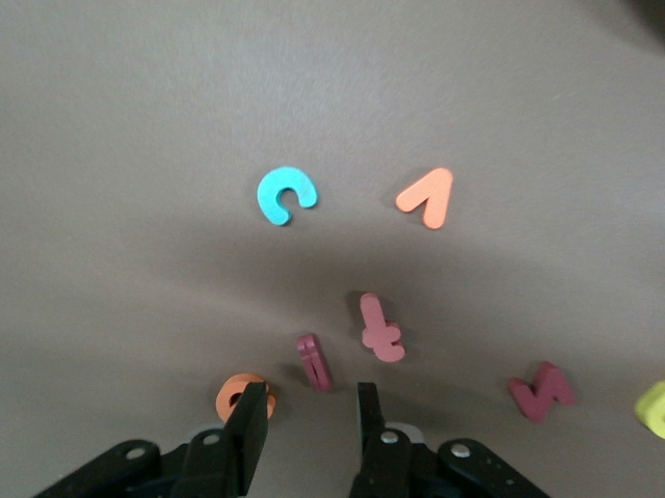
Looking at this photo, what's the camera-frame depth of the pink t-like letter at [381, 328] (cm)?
18.2
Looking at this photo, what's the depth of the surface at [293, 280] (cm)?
18.5
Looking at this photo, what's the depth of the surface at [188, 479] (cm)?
9.1
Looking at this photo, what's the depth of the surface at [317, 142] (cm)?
17.3
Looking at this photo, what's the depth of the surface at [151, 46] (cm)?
16.5
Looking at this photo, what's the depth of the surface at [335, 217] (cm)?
18.0
